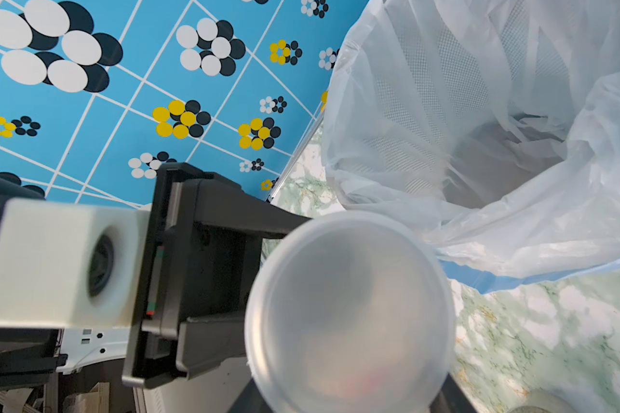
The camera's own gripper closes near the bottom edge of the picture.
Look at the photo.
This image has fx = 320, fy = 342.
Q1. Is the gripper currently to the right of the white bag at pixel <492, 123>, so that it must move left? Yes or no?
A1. No

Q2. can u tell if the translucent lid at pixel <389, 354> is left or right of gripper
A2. Right

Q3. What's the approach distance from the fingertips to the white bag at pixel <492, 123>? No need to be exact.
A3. 39 centimeters

